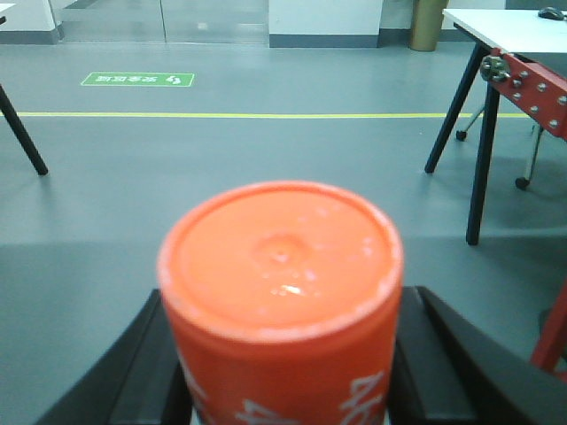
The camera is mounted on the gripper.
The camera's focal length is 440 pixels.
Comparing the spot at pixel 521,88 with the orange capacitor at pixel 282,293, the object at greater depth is the spot at pixel 521,88.
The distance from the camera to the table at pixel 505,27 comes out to 1453mm.
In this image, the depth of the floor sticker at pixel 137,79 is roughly 3154mm.
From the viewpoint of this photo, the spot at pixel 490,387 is 71mm away.
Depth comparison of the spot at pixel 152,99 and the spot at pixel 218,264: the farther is the spot at pixel 152,99.
